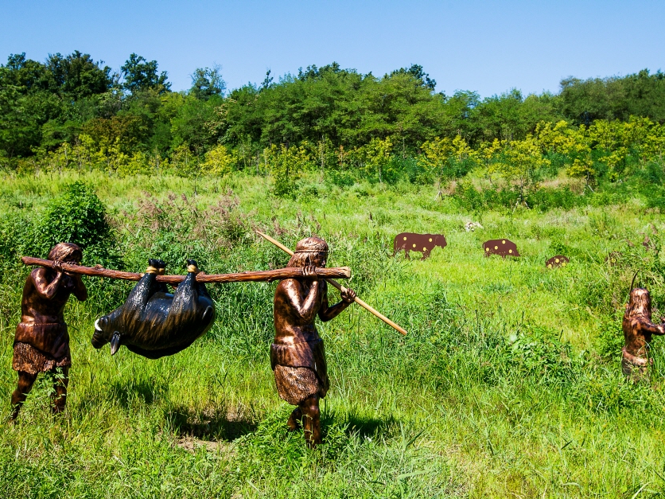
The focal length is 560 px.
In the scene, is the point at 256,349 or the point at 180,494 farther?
the point at 256,349

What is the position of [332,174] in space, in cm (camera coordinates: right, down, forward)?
(1, -327, 2443)

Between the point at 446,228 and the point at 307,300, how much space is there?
42.4 ft

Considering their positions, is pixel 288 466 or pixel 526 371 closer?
pixel 288 466

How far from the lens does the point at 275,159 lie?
25537 mm

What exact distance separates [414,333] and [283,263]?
2653 millimetres

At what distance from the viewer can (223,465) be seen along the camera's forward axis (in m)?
3.58

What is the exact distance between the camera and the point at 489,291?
8.81 metres

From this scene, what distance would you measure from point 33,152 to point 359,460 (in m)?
37.9

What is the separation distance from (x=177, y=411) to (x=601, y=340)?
4377mm

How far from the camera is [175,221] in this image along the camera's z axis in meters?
9.27

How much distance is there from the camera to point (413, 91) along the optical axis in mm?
35196

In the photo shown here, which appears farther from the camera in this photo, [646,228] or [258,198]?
[258,198]

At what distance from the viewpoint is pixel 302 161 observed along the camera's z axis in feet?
80.0

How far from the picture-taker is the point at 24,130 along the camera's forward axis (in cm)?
3374

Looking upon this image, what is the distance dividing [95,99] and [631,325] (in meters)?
46.9

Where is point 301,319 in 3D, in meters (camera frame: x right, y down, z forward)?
(-0.20, 0.44, 3.53)

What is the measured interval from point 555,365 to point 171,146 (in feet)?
117

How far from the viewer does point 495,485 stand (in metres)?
3.51

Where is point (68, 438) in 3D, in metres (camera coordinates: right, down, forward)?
(-1.83, 1.31, 3.82)

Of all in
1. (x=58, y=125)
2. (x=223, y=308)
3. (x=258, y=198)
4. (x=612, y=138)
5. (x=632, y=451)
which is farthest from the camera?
(x=58, y=125)

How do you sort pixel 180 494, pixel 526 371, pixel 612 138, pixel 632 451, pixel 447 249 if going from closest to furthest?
pixel 180 494
pixel 632 451
pixel 526 371
pixel 447 249
pixel 612 138

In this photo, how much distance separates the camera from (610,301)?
7.74 metres
